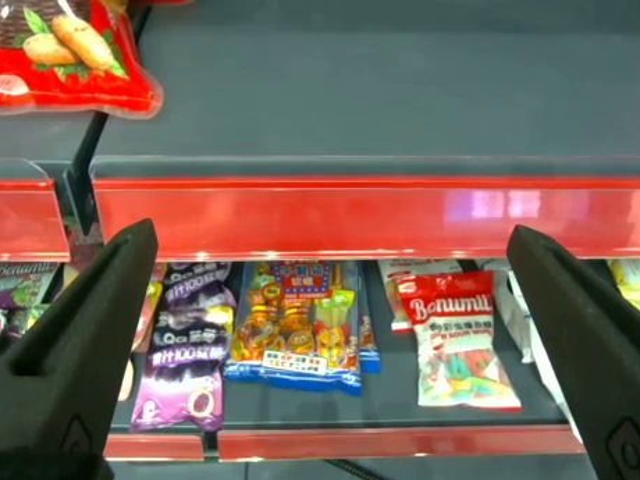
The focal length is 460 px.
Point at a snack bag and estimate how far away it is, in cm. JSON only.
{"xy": [448, 305], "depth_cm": 58.1}
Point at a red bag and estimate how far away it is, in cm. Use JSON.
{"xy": [16, 56], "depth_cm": 21.3}
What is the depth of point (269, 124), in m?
0.217
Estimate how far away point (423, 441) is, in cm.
52.3
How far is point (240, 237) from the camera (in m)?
0.212
